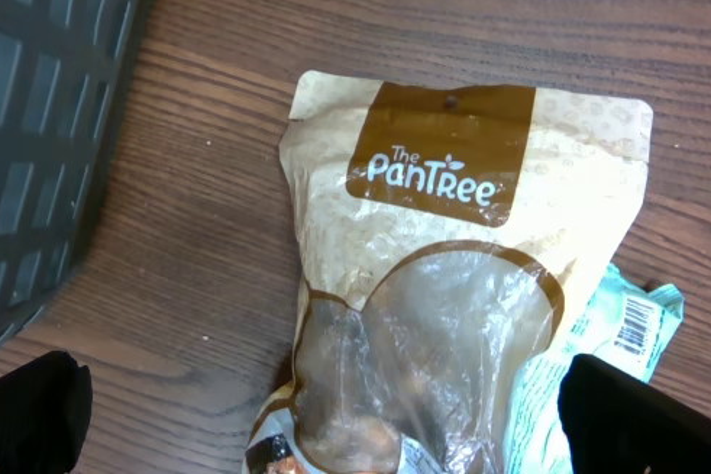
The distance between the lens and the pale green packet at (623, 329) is 21.5 centimetres.
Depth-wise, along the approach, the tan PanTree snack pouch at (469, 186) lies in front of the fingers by 10.9 centimetres.
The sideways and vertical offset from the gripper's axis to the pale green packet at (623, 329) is 14.5 centimetres right and 7.0 centimetres down.
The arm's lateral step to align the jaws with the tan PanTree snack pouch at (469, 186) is 6.7 centimetres right.
